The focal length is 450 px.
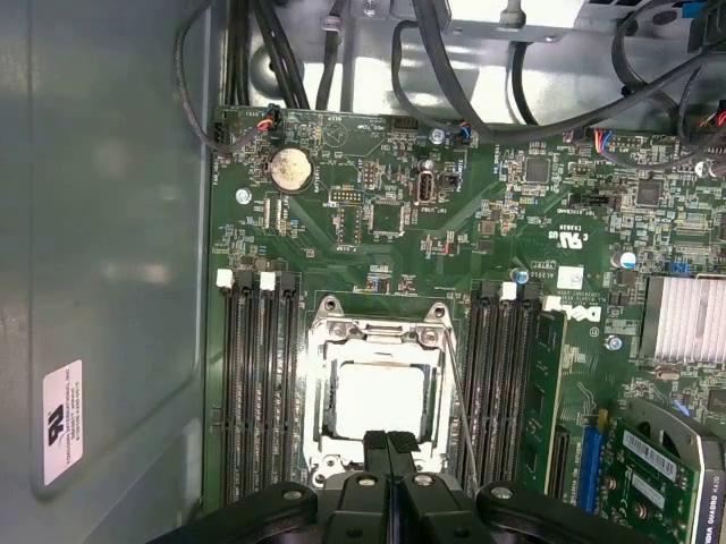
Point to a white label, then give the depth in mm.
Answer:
[64,422], 124 mm

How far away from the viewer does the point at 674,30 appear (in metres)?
0.236

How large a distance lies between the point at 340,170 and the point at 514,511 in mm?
172

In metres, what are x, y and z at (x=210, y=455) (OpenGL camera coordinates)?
(-0.081, -0.095, -0.240)

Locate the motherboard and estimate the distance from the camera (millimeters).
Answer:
[374,244], 231 millimeters

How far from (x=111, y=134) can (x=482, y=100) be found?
0.179 meters

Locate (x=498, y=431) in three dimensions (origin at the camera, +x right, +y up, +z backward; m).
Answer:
(0.074, -0.082, -0.239)

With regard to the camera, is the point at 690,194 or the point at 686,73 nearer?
the point at 686,73

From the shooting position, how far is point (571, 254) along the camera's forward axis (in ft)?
0.763

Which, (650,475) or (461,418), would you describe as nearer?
(650,475)

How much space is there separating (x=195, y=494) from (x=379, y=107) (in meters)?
0.230

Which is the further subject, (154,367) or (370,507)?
(154,367)

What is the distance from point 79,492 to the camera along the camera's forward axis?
0.134 metres

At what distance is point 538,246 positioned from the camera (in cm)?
23.2

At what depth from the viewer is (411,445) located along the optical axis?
13.8 cm

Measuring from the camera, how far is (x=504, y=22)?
0.468ft

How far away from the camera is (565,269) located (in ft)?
0.764

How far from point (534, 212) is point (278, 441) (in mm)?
180

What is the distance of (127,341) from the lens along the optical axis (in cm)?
15.8

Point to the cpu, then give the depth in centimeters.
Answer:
(374, 400), 23.0 centimeters
